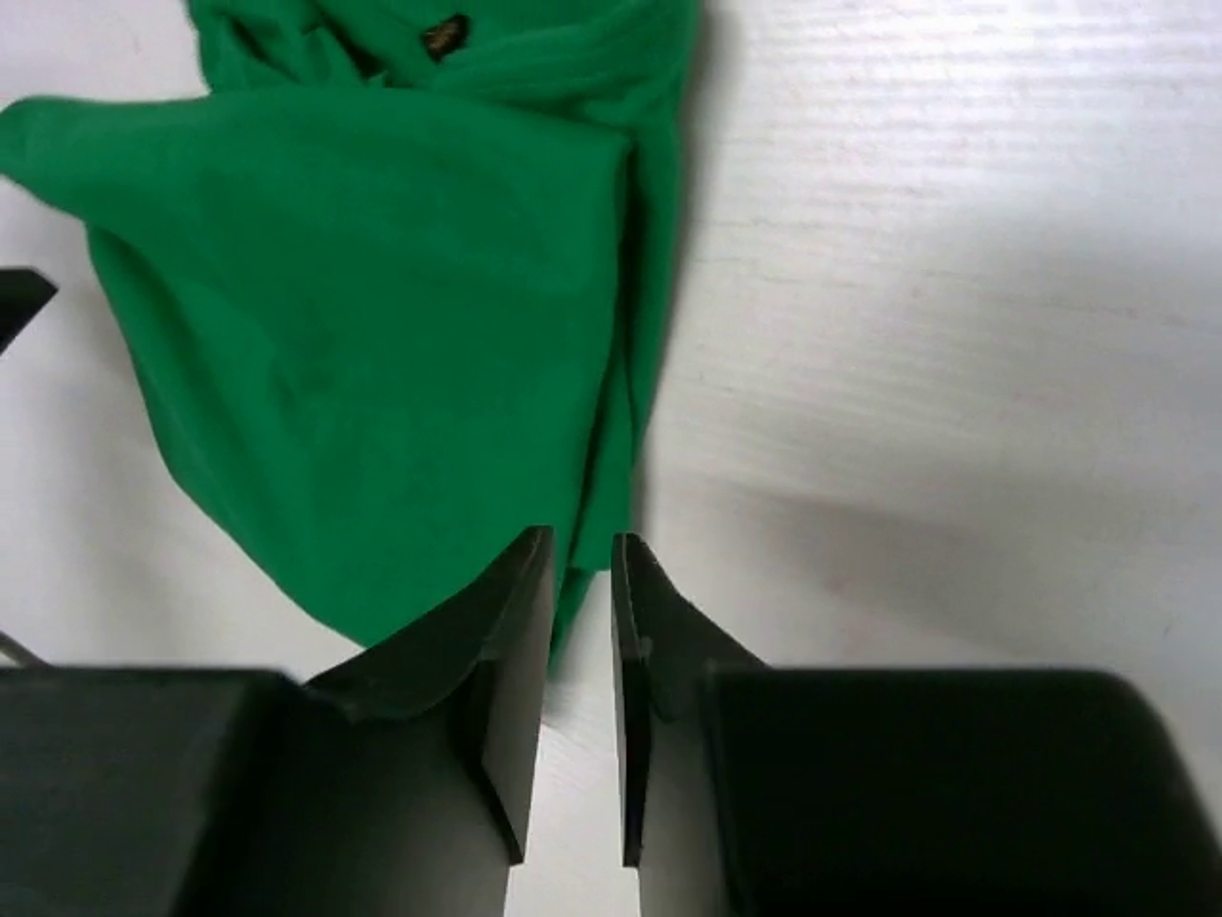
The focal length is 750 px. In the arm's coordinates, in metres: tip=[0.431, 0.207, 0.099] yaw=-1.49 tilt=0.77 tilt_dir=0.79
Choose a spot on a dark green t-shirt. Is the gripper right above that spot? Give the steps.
Dark green t-shirt: at (384, 262)
Where the gripper would land: (741, 450)
Gap right in the picture ≈ -0.106 m
Gap up in the picture ≈ 0.049 m
Picture right, in the arm's axes = (cos(yaw), sin(yaw)) = (cos(-1.49), sin(-1.49)) = (0.081, -0.997)
Picture up, in the arm's axes = (-sin(yaw), cos(yaw)) = (0.997, 0.081)
Move = gap right × picture right + gap up × picture up = -0.106 × (0.081, -0.997) + 0.049 × (0.997, 0.081) = (0.040, 0.110) m
New position = tip + move = (0.431, 0.207) + (0.040, 0.110) = (0.471, 0.317) m
Distance to move = √(0.040² + 0.110²) = 0.117 m
Lined up (within 0.02 m)? 0.117 ≥ 0.02, so no
